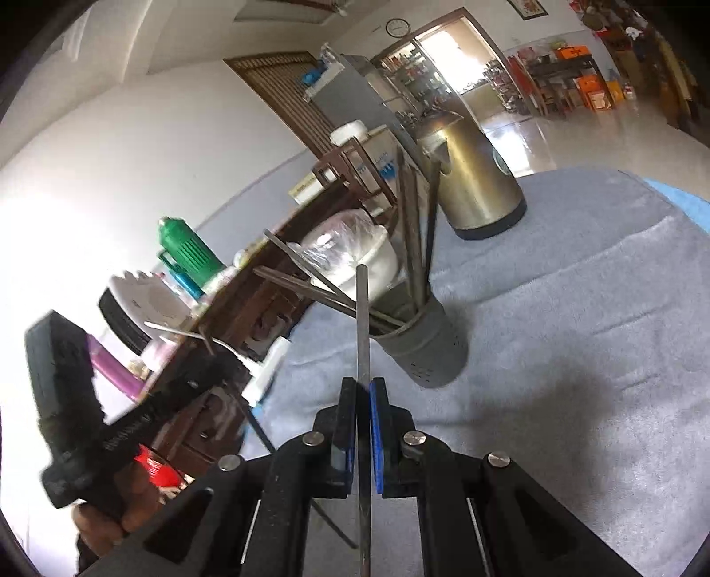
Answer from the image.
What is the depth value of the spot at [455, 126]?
33 cm

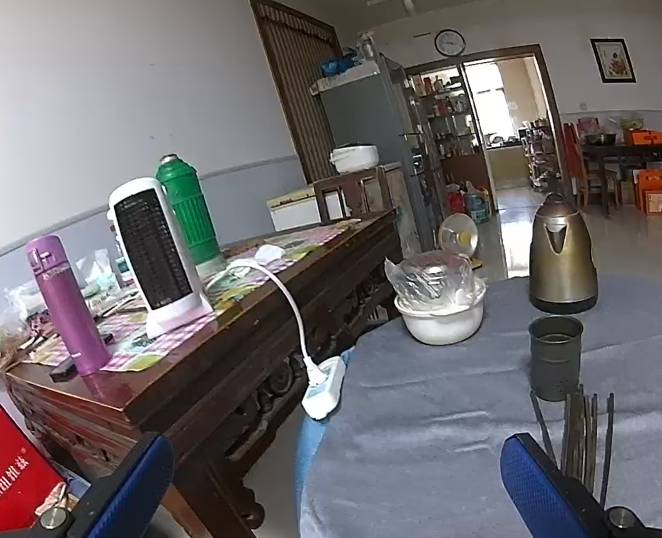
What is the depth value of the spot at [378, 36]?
437 cm

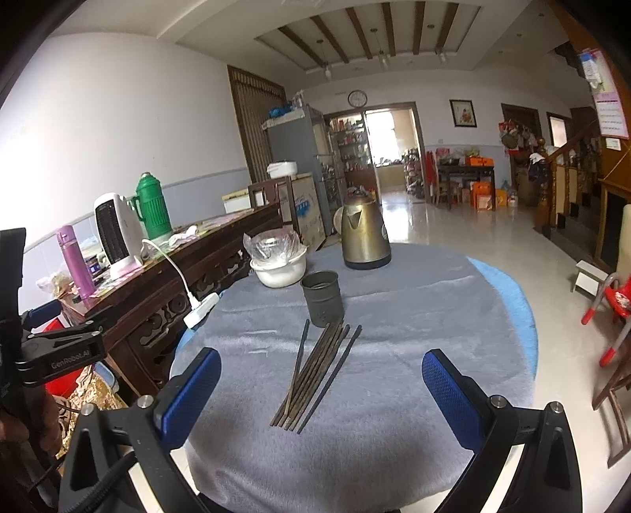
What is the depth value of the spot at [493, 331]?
37 cm

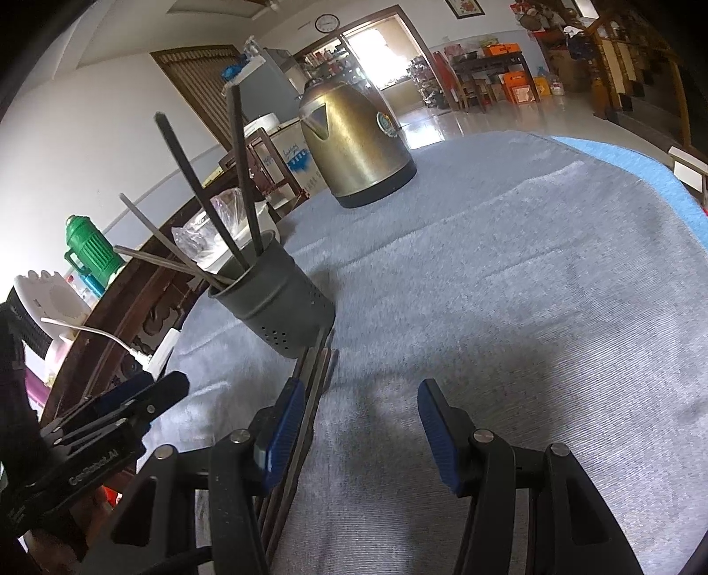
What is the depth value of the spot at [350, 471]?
16 cm

